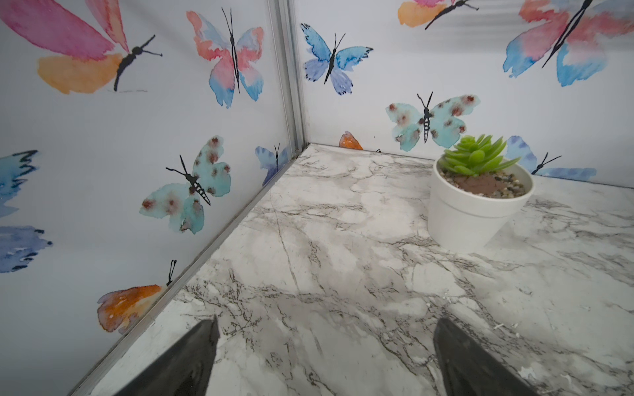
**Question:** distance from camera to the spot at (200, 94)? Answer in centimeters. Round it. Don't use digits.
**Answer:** Thirty-two centimetres

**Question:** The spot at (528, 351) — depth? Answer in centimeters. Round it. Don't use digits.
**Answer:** Nineteen centimetres

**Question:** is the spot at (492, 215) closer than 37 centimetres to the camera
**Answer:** Yep

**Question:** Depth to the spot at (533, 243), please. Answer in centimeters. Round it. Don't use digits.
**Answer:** Twenty-seven centimetres

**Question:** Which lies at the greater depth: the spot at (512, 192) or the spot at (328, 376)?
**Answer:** The spot at (512, 192)

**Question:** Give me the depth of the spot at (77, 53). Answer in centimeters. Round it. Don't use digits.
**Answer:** Twenty centimetres

